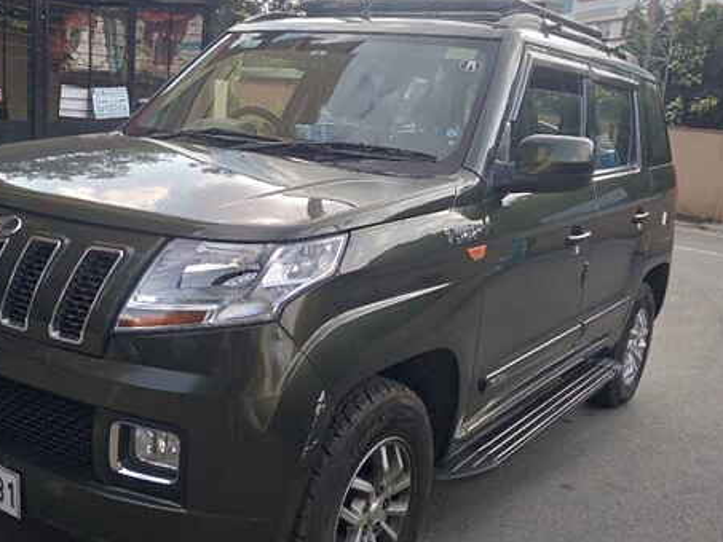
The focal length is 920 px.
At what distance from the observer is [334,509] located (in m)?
2.71

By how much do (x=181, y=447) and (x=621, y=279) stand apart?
10.8 feet

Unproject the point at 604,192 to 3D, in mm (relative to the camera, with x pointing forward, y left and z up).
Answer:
(4590, -1180, 385)

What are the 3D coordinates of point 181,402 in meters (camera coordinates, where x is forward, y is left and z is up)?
(2.36, 0.46, -0.34)

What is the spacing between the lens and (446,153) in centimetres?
347

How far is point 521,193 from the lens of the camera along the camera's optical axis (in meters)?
3.66

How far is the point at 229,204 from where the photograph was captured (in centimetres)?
265

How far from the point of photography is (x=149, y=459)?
245 centimetres

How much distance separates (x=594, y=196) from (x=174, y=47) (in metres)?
9.07

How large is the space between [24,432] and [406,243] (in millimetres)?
1284

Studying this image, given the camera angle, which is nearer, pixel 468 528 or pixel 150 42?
pixel 468 528

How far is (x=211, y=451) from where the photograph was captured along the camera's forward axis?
7.83 feet

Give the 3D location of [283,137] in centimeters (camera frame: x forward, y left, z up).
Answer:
(370, 31, 53)

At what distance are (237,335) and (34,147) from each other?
151 cm

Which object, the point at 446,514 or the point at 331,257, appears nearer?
the point at 331,257

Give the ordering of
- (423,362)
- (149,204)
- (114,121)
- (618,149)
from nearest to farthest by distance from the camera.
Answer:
(149,204), (423,362), (618,149), (114,121)

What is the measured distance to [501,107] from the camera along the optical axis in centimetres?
358

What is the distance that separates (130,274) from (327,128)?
4.80 feet

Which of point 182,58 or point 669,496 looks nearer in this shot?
point 669,496

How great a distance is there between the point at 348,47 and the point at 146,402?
212 centimetres

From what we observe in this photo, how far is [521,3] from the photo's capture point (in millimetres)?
4199

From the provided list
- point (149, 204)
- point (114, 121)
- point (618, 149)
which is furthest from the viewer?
point (114, 121)

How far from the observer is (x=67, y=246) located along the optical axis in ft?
8.30
